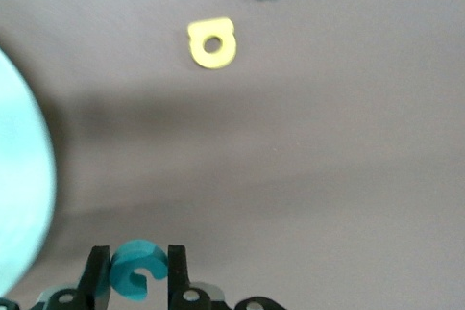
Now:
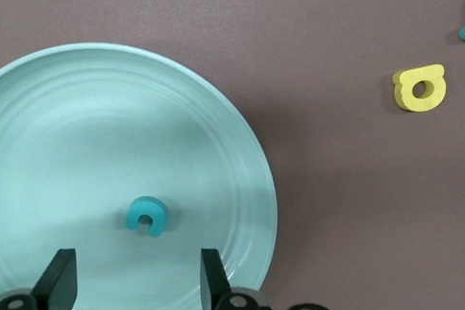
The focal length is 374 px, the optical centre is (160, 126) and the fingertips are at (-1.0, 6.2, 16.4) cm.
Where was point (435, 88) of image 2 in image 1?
[224, 44]
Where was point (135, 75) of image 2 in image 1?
out of view
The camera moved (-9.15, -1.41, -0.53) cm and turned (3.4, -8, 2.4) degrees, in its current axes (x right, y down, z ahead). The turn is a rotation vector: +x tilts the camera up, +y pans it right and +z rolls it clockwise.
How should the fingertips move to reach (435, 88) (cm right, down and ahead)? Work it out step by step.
Same point in image 1: (224, 44)
Lens distortion: small
With the camera's turn undone = (224, 44) rotated by (-3.4, 8, -2.4) degrees = (275, 61)
Parallax in x = 275 - 435 = -160 px
Pixels from centre = 275 - 160 = 115 px
Depth = (focal length * move right - pixels from centre * move ahead) / parallax = (374 * (-9.15) - 115 * (-0.53)) / (-160) = (-3422.1 - (-60.95)) / (-160) = -3361.15 / (-160) = 21.0 cm
Right of the camera ≈ 15.6 cm
Down from the camera ≈ -2.2 cm
Offset = (right, down, depth) - fingertips = (15.6, -2.2, 21.0) - (-1.0, 6.2, 16.4) = (16.6, -8.4, 4.6) cm
Would closing now pinch that exact spot? no
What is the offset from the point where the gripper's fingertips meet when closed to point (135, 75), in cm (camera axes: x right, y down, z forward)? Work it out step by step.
Same point in image 1: out of view, so can't triangulate
Depth by eye ≈ 20.7 cm
Right of the camera = (x - centre x) * depth / focal length = (135 - 160) * 20.7 / 374 = -1.4 cm
Down from the camera = (y - centre y) * depth / focal length = (75 - 126) * 20.7 / 374 = -2.8 cm
Offset = (right, down, depth) - fingertips = (-1.4, -2.8, 20.7) - (-1.0, 6.2, 16.4) = (-0.4, -9.0, 4.3) cm
Would closing now pinch that exact spot? no
